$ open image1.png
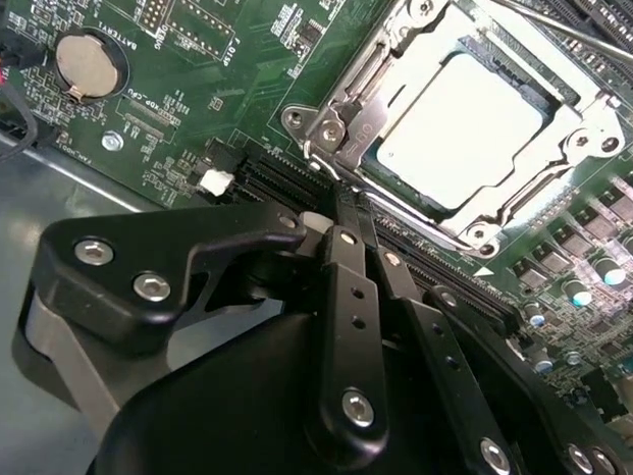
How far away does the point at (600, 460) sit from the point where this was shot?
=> 80 millimetres
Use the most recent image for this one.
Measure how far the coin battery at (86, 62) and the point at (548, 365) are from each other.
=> 228 millimetres
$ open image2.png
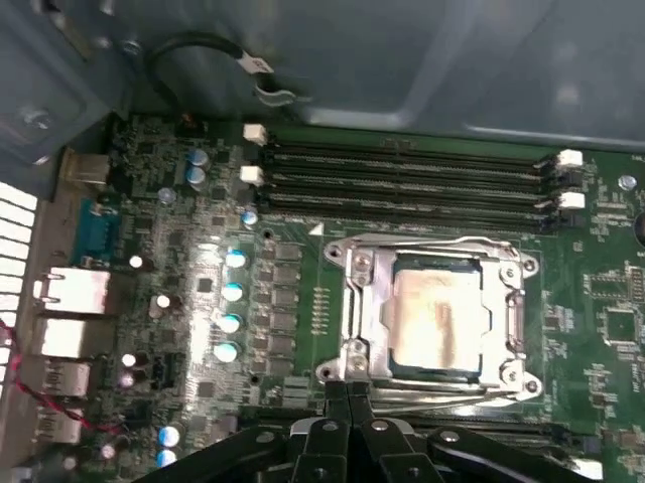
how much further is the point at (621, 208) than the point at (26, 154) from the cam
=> 62 millimetres
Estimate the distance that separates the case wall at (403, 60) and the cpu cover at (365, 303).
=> 102 millimetres
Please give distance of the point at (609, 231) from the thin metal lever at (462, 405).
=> 114 millimetres
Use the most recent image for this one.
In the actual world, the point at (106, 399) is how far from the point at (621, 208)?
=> 261 millimetres
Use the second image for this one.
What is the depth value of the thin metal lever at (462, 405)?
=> 178 millimetres
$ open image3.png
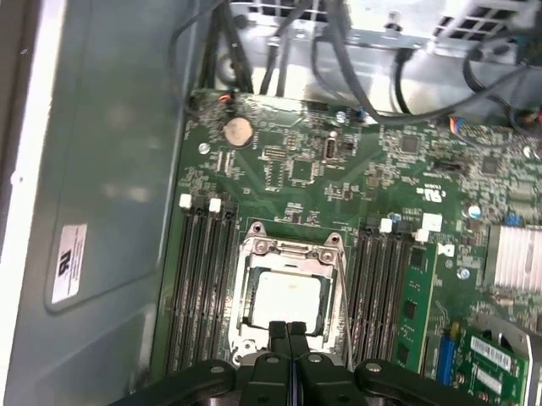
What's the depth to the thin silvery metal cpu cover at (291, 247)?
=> 234 millimetres
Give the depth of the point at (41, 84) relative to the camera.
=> 96 millimetres
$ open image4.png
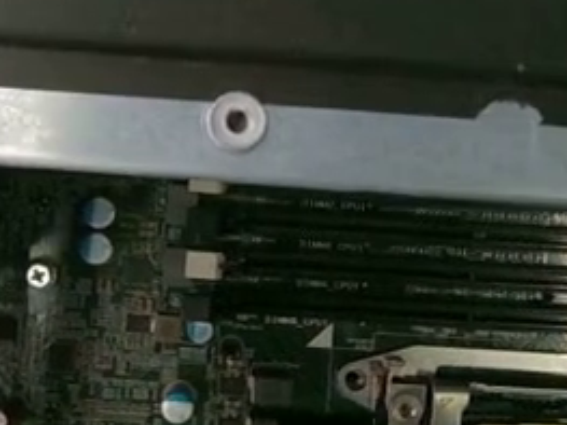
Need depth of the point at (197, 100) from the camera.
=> 71 millimetres
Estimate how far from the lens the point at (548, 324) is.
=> 225 millimetres
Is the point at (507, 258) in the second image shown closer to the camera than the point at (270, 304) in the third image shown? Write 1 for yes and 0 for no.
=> 1
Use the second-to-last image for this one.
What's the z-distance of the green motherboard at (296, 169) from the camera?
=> 241 millimetres
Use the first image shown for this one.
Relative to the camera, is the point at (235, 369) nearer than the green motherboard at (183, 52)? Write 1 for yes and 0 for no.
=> 1
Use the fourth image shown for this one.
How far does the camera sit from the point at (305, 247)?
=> 221 millimetres
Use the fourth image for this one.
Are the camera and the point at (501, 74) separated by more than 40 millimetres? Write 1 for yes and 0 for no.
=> 1
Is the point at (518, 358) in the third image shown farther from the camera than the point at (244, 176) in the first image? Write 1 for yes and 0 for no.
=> 1
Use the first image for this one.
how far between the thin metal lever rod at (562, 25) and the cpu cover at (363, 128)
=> 65 millimetres
